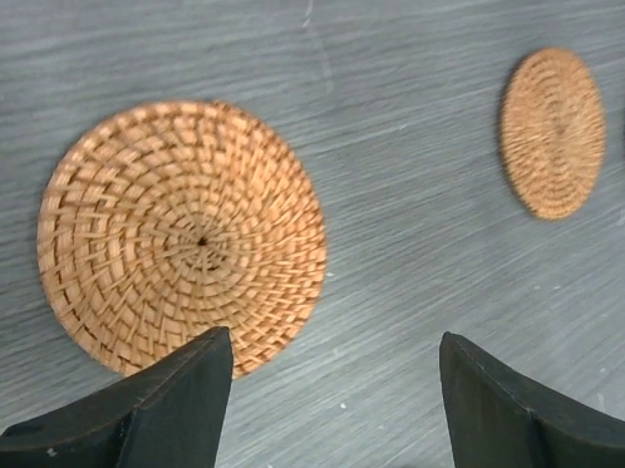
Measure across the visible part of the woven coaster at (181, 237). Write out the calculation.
Real span: about 10.5 cm
Edge pixels: (37, 240), (324, 240)
Span in pixels = 324 - 37 = 287 px
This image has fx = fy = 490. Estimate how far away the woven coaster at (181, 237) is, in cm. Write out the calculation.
Depth = focal length * real span / span in pixels = 490 * 10.5 / 287 = 17.9 cm
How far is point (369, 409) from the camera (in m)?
0.24
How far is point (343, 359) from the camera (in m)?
0.23
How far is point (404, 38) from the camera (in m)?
0.23
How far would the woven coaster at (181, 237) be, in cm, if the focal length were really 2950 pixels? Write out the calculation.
Depth = focal length * real span / span in pixels = 2950 * 10.5 / 287 = 107.9 cm
